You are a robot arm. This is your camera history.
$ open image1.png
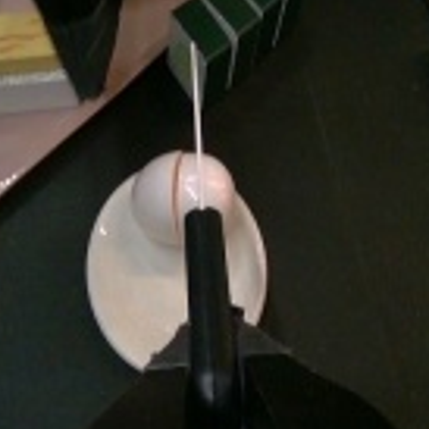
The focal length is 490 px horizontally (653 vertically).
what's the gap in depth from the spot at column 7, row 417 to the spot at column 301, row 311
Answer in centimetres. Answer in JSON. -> {"answer_cm": 3.6}
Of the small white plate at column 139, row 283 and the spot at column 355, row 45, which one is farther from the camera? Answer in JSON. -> {"answer": "spot at column 355, row 45"}
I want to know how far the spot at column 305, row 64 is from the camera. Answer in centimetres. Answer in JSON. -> {"answer_cm": 32.5}
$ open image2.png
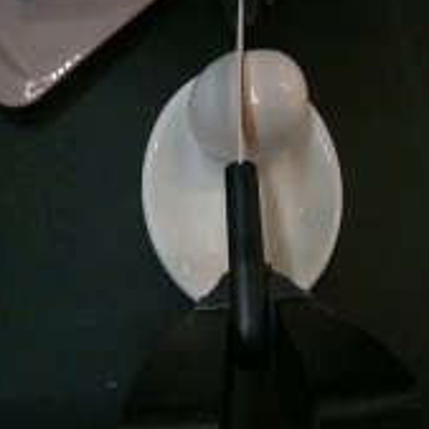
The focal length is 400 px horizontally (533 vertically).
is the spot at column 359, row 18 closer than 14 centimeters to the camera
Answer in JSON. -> {"answer": false}
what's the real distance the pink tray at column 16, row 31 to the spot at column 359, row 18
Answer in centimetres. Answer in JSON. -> {"answer_cm": 19.0}
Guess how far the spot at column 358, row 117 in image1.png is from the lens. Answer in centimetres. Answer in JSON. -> {"answer_cm": 31.6}
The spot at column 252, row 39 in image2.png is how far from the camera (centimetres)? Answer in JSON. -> {"answer_cm": 22.4}
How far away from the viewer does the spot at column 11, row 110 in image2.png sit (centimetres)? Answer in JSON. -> {"answer_cm": 21.0}
